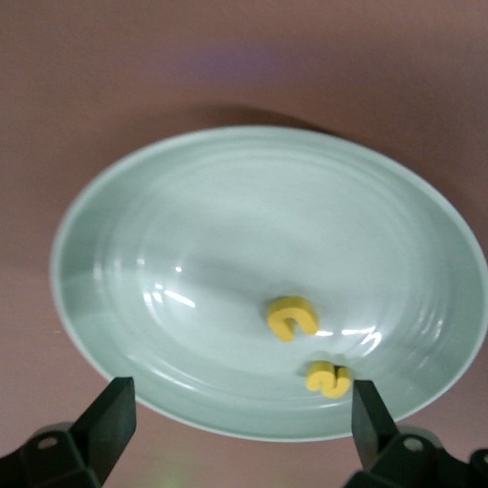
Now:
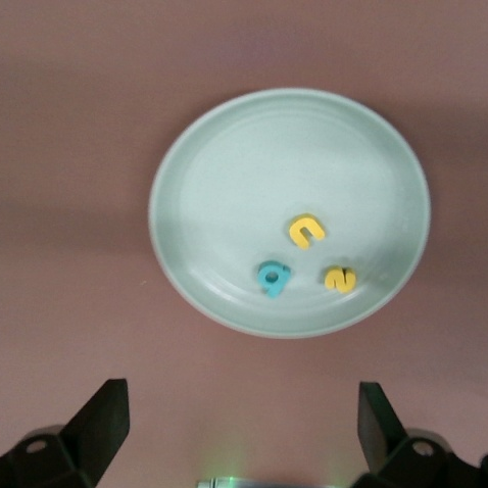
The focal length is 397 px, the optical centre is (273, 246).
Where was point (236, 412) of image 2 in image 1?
[170, 476]
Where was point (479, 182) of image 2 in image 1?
out of view
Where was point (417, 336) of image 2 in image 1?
hidden
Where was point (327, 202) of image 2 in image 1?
[331, 288]
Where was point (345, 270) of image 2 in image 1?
[338, 371]
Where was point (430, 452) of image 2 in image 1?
on the gripper
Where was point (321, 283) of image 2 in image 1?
[300, 378]
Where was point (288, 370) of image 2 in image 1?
[241, 449]
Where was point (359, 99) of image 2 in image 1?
[417, 153]
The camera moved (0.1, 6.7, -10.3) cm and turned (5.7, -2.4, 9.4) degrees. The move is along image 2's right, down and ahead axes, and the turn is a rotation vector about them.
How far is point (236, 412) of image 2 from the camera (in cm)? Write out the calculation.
Match in image 1: (170, 476)
Lens distortion: small
Without the rotation = (170, 476) rotated by (-5.7, 2.4, -9.4) degrees = (226, 543)
Parallax in y = 543 - 412 = 131 px
Pixels from centre = 543 - 246 = 297 px
Depth = (focal length * move down - pixels from centre * move ahead) / parallax = (397 * 6.7 - 297 * (-10.3)) / 131 = (2659.9 - (-3059.1)) / 131 = 5719 / 131 = 43.7 cm
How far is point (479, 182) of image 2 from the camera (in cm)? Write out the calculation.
Match in image 1: out of view, so can't triangulate
Depth ≈ 28.8 cm
